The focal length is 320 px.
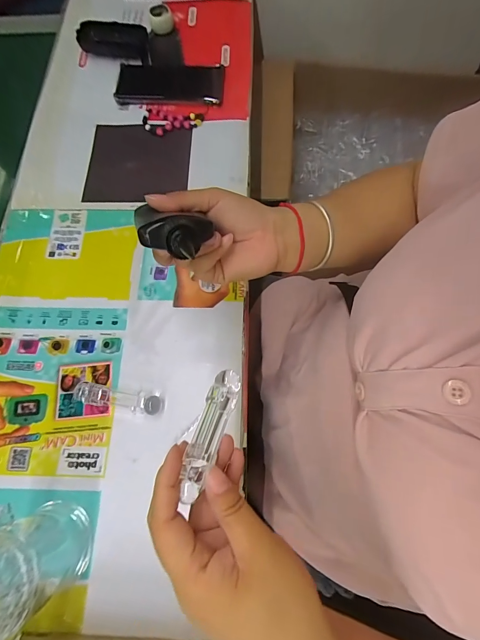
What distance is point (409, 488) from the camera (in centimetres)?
20.2

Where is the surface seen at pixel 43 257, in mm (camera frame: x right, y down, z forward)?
(-259, -83, 417)

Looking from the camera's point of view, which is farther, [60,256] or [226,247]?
[60,256]

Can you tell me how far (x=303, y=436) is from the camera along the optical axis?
0.37m

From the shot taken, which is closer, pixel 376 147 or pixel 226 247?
pixel 226 247

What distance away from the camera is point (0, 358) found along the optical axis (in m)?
0.38

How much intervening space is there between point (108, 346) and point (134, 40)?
51.0cm

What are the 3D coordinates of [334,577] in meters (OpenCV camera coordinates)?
(0.117, 0.317, 0.389)

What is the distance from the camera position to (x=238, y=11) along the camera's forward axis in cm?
54.6

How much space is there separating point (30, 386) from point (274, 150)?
51.3 cm

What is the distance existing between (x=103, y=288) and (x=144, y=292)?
0.177 ft

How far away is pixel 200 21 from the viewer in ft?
1.78

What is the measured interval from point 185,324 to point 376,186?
0.25m

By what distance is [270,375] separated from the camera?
19.12 inches

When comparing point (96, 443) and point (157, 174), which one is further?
point (157, 174)

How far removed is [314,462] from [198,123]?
0.49 meters

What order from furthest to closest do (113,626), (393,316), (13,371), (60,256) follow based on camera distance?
(60,256), (13,371), (113,626), (393,316)

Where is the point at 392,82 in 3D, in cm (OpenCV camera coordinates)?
(33.5, -52.2, 69.4)

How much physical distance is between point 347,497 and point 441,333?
0.665 feet

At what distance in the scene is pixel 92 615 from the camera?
295 mm

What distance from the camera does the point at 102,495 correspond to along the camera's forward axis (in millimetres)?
331

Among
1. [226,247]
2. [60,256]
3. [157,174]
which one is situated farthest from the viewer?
[157,174]

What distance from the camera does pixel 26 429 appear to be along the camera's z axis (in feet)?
1.15
